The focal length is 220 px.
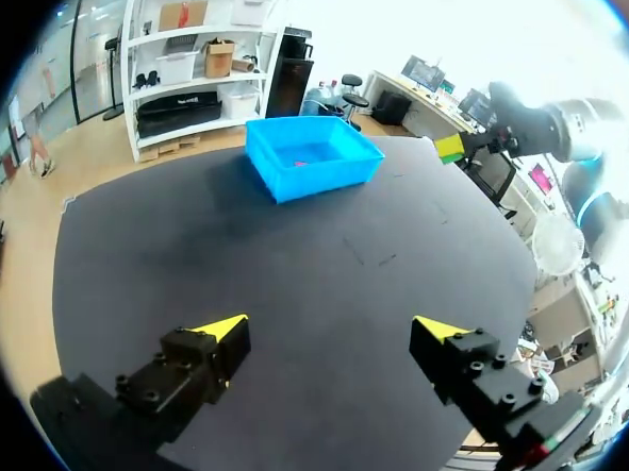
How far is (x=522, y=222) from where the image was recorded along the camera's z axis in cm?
173.4

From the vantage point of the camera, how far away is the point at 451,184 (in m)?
0.593

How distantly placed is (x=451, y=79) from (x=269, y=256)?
3429mm

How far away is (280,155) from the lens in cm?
43.1

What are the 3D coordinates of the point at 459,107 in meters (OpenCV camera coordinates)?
(1.700, -1.552, 1.946)

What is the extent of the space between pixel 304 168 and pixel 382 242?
0.566 feet

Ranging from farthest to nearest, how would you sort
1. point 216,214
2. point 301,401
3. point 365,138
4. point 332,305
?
1. point 365,138
2. point 216,214
3. point 332,305
4. point 301,401

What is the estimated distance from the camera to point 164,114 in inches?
47.14

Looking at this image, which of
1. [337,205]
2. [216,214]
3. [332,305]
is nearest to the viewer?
[332,305]

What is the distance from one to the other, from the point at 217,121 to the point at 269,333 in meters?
1.797

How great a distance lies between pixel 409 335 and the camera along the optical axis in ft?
0.869

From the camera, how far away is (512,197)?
5.718ft

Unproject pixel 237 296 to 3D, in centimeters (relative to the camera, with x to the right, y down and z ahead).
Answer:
(-9.2, 7.2, 25.0)

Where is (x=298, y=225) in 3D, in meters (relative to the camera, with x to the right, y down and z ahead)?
(-0.024, -0.014, 0.338)

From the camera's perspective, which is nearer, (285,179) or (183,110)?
(285,179)

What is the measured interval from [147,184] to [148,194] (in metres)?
0.029

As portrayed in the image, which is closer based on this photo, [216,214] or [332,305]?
[332,305]

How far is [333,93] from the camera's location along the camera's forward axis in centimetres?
202.3

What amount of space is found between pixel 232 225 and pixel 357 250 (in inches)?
7.41

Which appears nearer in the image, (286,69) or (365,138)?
(365,138)

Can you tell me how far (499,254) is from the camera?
0.448m

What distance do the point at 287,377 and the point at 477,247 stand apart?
492 mm

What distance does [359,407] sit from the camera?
195 mm
